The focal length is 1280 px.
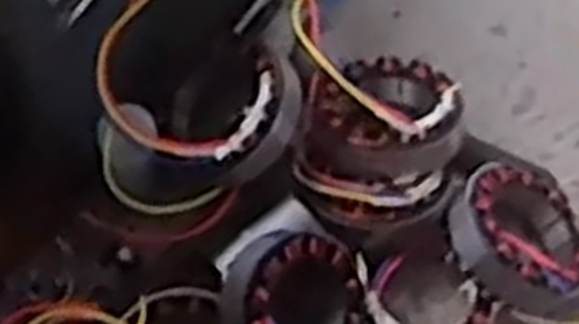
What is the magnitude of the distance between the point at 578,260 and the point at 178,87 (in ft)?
1.097

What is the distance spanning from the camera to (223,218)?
38.41 inches

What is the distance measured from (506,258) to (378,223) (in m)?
0.097

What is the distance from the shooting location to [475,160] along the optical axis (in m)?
1.056

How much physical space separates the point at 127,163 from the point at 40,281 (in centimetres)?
14.5

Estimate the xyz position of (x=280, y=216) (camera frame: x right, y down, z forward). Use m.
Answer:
(-0.007, 0.042, 0.974)

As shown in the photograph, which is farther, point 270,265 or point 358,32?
point 358,32

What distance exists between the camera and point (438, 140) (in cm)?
98.8

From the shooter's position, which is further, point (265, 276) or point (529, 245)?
point (529, 245)

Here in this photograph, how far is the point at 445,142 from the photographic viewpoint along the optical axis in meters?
0.992

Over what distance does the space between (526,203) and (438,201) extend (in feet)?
0.311

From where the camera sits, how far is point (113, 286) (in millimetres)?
996

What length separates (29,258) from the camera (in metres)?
0.998

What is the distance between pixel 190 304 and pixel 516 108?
33.4cm

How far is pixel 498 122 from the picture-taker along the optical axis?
1.081 m

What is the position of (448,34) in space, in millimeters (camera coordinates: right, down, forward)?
(133, -108, 1099)

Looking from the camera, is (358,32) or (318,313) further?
(358,32)

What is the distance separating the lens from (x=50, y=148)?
3.242 ft

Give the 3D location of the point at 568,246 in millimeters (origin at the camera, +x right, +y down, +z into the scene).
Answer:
(218, 67, 1027)

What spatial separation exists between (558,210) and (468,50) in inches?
6.40

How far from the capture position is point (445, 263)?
1.016m
